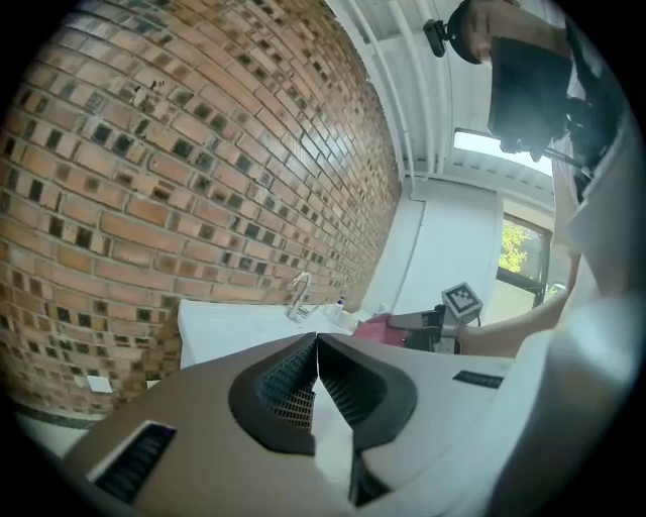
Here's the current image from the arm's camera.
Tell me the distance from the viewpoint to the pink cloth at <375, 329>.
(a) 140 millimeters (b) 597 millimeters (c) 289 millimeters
c
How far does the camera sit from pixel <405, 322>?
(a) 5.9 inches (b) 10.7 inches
b
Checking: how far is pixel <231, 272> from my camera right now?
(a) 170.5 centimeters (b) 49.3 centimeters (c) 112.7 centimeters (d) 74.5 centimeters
b
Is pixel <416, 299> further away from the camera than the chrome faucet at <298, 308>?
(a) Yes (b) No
a
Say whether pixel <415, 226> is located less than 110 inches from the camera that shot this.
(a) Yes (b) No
a
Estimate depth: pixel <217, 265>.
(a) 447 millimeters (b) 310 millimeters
a
